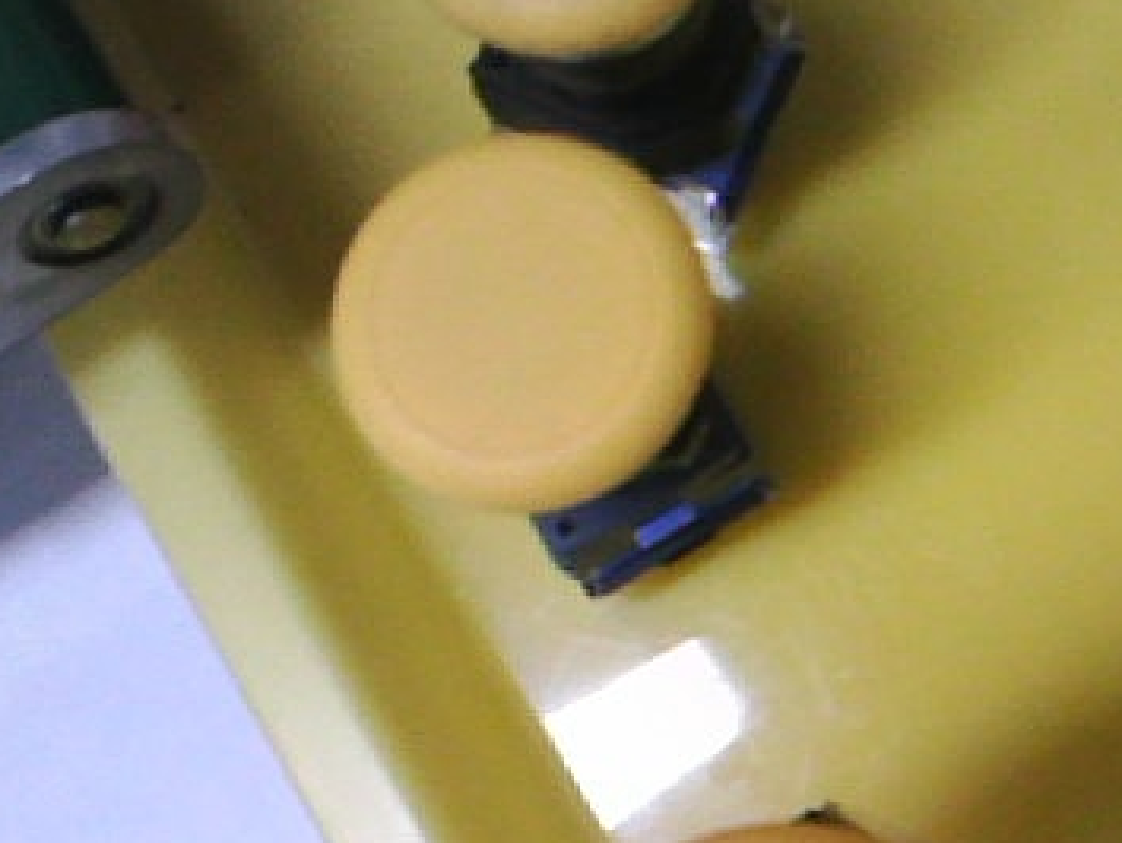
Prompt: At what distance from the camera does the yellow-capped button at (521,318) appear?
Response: 15.7 cm

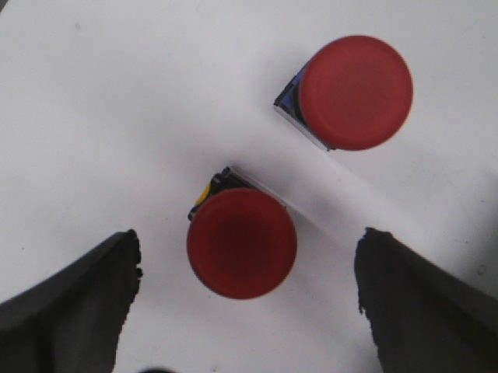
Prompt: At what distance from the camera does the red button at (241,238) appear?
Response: 13.2 cm

